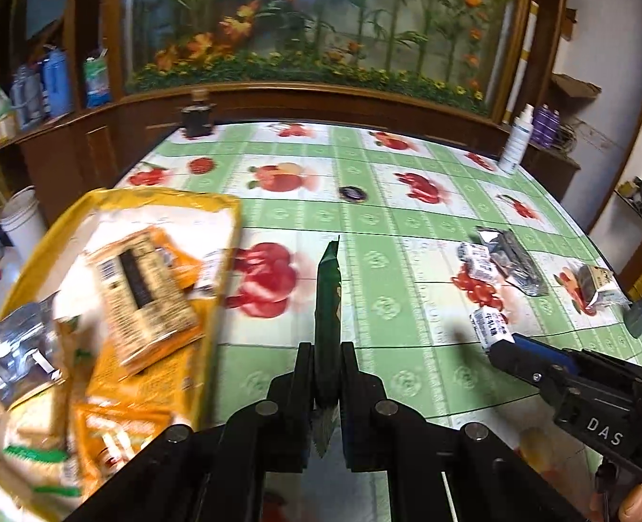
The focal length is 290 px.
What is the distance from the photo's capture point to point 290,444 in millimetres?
66

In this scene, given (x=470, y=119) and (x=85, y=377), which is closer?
(x=85, y=377)

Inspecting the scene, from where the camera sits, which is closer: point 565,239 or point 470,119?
point 565,239

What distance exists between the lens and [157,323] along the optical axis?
15.0cm

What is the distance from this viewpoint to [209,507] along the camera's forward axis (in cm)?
3.9

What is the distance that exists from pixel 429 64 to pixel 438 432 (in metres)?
1.44

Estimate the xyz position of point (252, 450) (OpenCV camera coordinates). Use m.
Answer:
(-0.017, 0.045, 0.058)

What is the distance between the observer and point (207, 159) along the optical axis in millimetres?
395

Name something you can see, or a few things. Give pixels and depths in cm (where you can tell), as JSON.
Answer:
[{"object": "yellow tray", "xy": [225, 247]}, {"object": "snack packs", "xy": [144, 290], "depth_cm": 16.4}]

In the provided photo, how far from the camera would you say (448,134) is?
119.3 centimetres

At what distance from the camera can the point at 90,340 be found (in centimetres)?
16.7

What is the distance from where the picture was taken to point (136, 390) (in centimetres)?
13.5

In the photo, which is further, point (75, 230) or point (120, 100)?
point (120, 100)

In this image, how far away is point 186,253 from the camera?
251mm

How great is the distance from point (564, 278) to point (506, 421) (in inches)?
9.87

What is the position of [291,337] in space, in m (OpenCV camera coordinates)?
(-0.021, 0.055, 0.206)

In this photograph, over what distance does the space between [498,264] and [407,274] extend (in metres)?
0.12

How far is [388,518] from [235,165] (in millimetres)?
431
